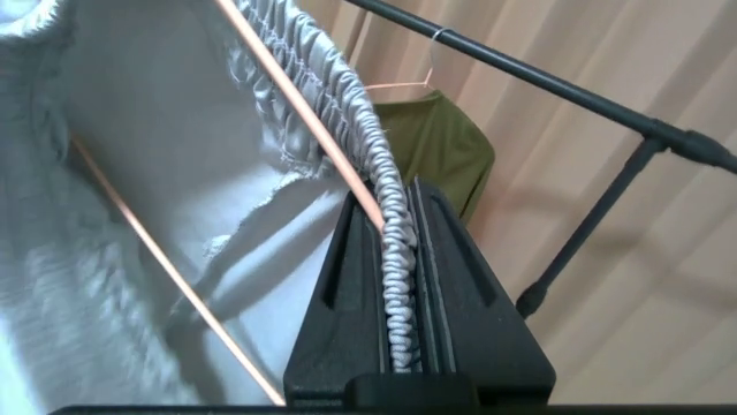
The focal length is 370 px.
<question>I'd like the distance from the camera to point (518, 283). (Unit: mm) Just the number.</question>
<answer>904</answer>
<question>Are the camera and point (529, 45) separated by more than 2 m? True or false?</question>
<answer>False</answer>
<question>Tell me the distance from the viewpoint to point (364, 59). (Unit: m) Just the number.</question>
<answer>0.844</answer>
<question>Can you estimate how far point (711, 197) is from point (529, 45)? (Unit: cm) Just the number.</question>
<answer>43.1</answer>
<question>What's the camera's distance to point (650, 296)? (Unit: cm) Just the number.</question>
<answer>78.6</answer>
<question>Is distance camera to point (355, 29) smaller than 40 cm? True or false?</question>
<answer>False</answer>
